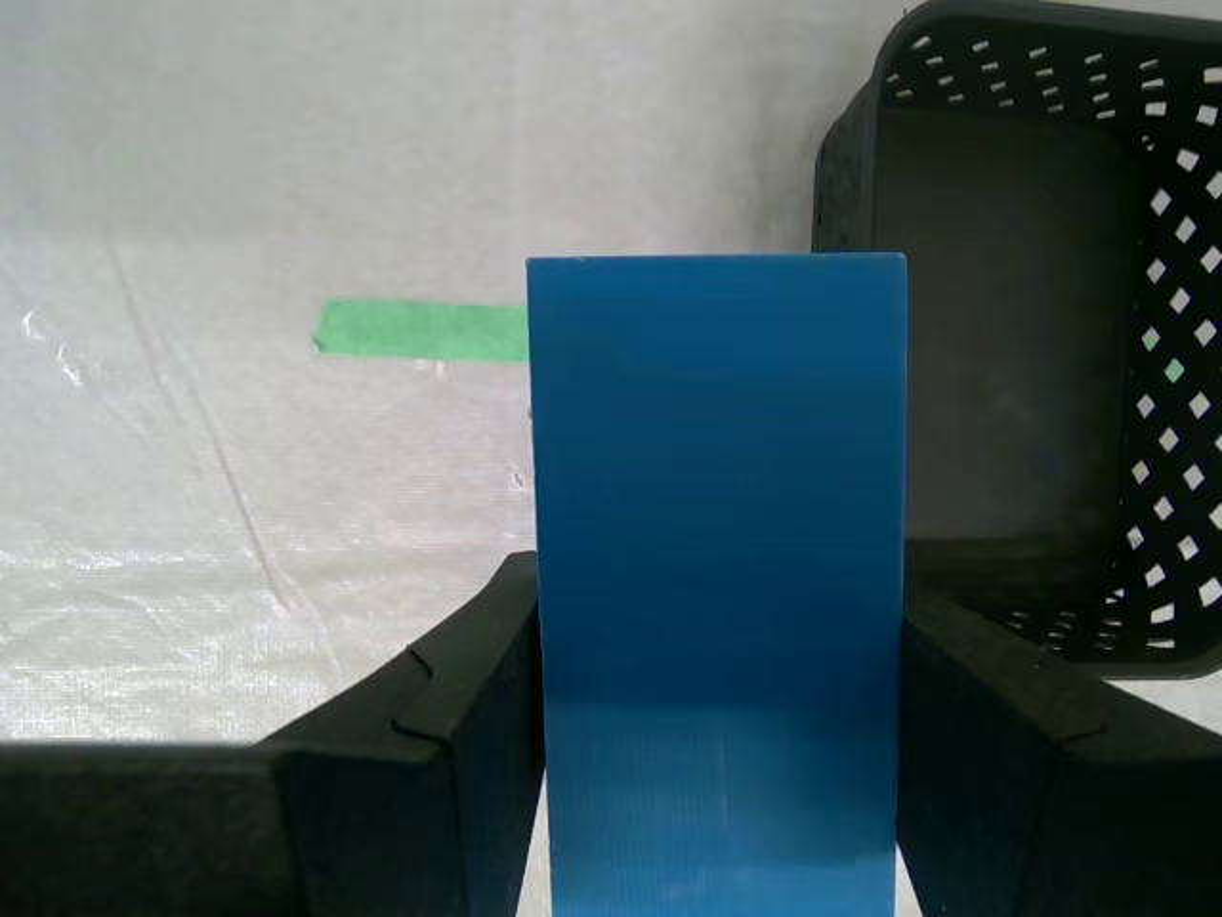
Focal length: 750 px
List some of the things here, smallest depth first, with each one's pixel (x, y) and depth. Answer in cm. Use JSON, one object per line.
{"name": "green tape strip", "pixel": [413, 329], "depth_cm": 25.0}
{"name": "black plastic basket", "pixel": [1049, 178], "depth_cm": 27.0}

